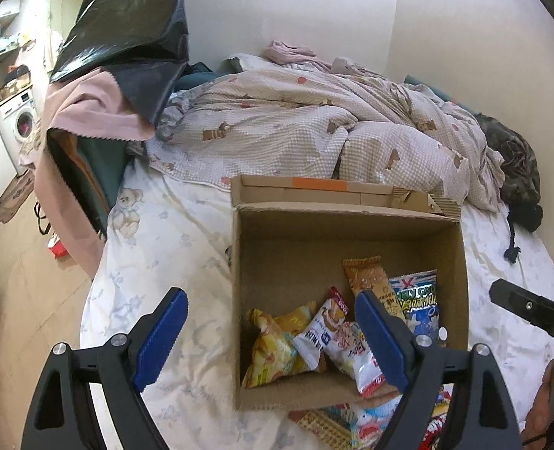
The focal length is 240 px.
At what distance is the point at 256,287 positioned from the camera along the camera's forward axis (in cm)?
28.0

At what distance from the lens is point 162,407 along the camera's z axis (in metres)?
0.19

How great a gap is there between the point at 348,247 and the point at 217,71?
1462mm

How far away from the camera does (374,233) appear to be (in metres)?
0.28

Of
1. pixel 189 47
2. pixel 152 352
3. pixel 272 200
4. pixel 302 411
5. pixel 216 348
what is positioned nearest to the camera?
pixel 152 352

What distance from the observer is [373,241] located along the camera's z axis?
318 millimetres

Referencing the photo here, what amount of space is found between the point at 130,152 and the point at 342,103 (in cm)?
55.3

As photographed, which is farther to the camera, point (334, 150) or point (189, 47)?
point (189, 47)

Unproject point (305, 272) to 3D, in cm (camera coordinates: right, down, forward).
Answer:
(3.7, 6.0, 29.4)

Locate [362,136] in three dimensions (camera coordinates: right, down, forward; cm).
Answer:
(18.0, -18.5, 44.8)

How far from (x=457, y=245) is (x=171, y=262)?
0.41 metres

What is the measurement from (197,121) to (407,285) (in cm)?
58.2

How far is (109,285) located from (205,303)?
16.4 cm

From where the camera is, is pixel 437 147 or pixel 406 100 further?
pixel 406 100

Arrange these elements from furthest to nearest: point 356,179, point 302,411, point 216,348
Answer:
point 356,179, point 216,348, point 302,411

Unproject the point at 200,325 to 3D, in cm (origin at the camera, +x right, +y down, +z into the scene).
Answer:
(-10.0, 13.1, 27.7)

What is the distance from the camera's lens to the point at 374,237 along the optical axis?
0.991ft

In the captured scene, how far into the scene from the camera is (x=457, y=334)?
21.2cm

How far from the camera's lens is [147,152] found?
0.48 metres

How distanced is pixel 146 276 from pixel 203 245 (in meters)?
0.11

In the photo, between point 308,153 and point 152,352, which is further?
point 308,153

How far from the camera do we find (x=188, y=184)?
1.524 ft

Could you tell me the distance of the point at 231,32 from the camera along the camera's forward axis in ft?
3.52
